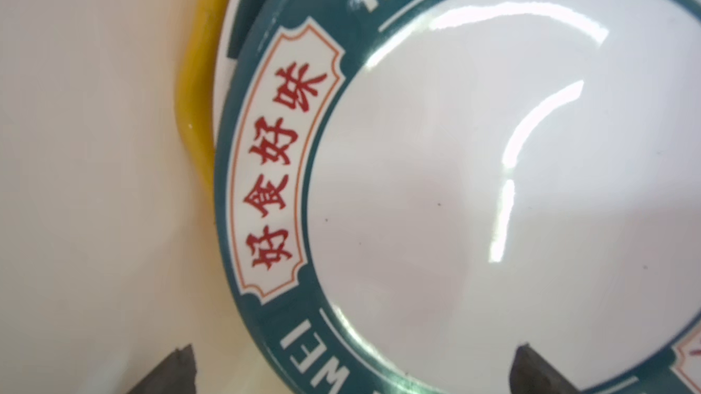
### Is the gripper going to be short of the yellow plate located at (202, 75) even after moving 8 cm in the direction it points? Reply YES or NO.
NO

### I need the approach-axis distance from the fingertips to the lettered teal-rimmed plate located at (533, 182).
Around 3 cm forward.

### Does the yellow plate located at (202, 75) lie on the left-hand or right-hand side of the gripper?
That's left.

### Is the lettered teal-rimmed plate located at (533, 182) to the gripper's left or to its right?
I'd say right.

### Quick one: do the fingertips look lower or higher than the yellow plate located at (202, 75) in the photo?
The fingertips are lower in the photo.

